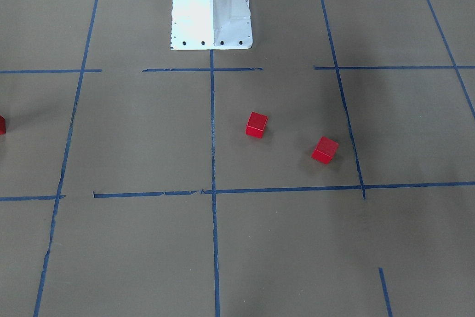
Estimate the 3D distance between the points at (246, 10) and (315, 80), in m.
0.334
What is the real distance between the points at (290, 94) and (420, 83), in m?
0.423
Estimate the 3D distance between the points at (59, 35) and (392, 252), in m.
1.164
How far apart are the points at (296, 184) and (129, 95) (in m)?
0.547
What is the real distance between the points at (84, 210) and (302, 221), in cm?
55.2
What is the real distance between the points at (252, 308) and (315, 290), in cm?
15.5
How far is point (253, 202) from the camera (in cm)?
82.4
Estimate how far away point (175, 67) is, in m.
0.989
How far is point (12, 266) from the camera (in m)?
0.741
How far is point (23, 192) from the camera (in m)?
0.809
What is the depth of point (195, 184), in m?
0.838
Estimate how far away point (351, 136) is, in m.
0.922
